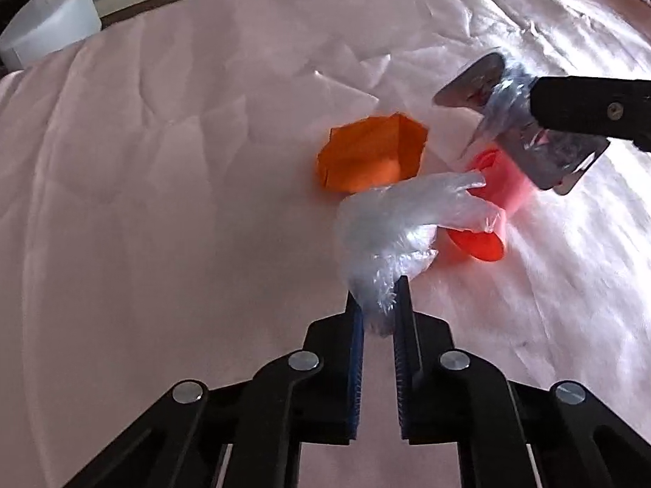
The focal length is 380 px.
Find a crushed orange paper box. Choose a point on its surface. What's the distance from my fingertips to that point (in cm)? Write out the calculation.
Where the fingertips would meet: pixel (380, 291), depth ≈ 13.1 cm
Crushed orange paper box: pixel (373, 152), depth ≈ 14.9 cm
Ahead = object depth − fingertip depth = 14.9 − 13.1 = 1.8 cm
Right of the fingertips ≈ -0.3 cm
Down from the fingertips ≈ -5.1 cm
Straight-line distance = √(ahead² + right² + down²) = √(1.8² + (-0.3)² + (-5.1)²) = 5.4 cm
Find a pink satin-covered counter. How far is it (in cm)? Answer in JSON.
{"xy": [136, 198], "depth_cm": 15.7}
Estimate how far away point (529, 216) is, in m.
0.169
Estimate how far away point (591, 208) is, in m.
0.174
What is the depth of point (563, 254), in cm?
15.9
